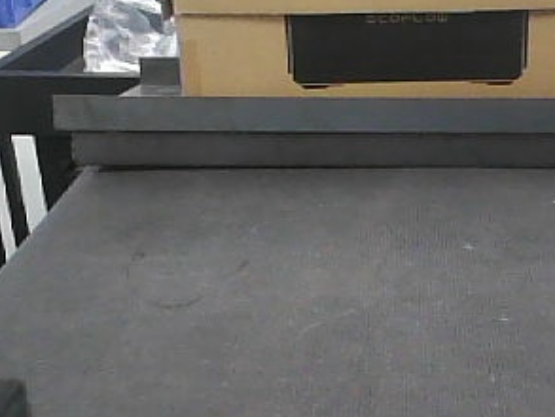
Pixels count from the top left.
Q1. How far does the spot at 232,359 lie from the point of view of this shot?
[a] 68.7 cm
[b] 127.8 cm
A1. a

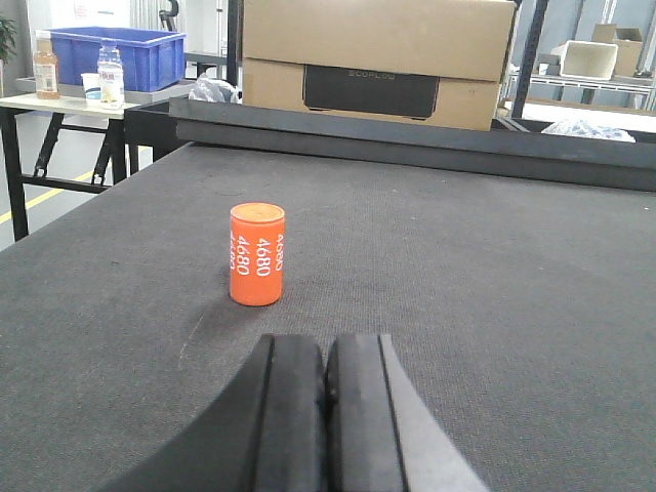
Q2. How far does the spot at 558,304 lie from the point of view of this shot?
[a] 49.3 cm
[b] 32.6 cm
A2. a

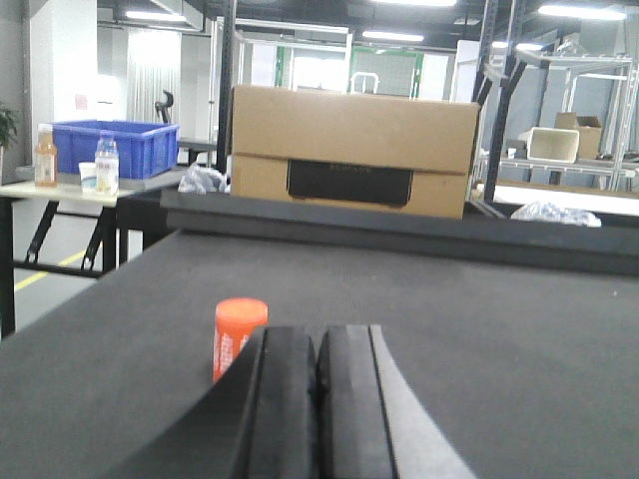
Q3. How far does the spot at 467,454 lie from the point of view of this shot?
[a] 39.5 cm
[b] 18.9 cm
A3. a

